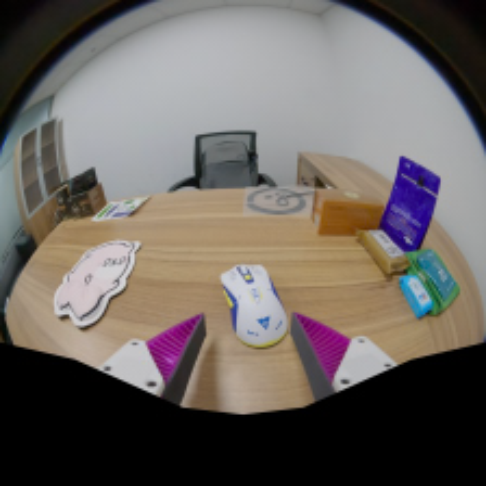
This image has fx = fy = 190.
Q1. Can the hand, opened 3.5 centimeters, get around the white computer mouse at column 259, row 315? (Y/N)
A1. N

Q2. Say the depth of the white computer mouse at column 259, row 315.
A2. Estimated at 0.192 meters.

